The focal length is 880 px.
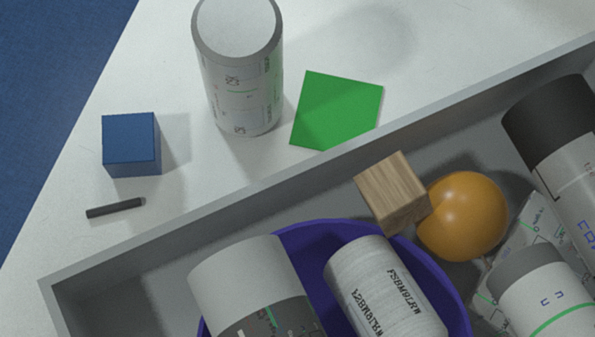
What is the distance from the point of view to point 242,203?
0.542 meters

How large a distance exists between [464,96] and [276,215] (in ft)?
0.497

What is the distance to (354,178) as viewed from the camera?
53.7 cm

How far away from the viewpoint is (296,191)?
0.574 m

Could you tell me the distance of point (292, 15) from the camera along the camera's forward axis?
25.54 inches

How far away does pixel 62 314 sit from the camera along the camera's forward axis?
51.2cm

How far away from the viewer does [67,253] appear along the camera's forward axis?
0.596 meters

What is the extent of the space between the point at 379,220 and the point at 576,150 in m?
0.128

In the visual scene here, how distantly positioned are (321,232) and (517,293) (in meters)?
0.130

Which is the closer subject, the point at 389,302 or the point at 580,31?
the point at 389,302

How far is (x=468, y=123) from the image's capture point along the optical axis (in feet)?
2.034

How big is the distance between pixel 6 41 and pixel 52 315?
95.0cm

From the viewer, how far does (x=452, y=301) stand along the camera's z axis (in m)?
0.551

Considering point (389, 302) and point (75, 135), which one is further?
point (75, 135)

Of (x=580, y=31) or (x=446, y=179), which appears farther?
(x=580, y=31)

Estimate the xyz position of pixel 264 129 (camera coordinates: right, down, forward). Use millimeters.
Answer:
(-23, -27, 612)

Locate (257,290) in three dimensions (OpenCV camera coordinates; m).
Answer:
(-0.022, 0.068, 0.487)
